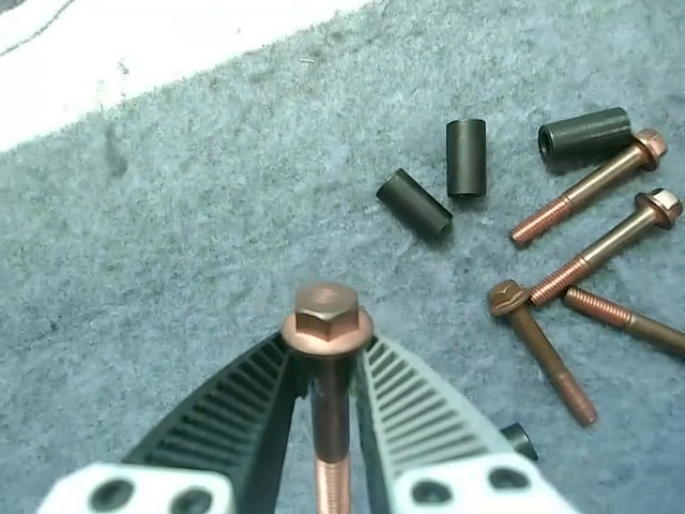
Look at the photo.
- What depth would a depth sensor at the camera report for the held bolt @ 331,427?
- 11.7 centimetres or so.
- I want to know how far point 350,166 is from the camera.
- I'd estimate 23.8 centimetres.
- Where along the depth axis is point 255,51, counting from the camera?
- That's 24.5 centimetres.
